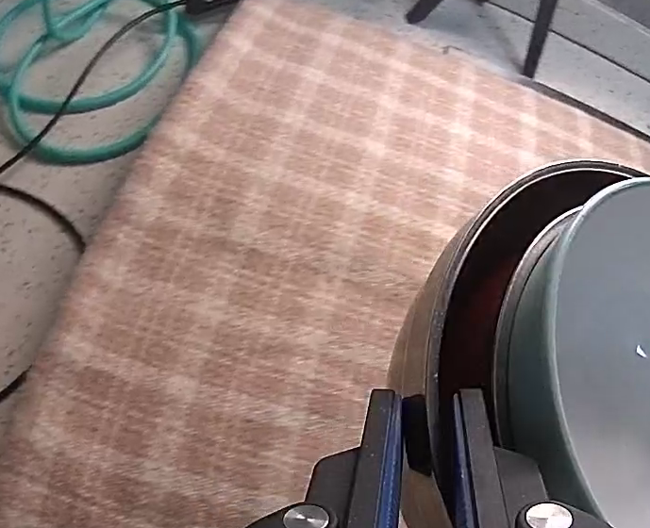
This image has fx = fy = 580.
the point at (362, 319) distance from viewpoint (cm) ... 27
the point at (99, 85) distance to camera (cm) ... 33
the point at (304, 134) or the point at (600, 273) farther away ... point at (304, 134)
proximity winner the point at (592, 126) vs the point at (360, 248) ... point at (360, 248)
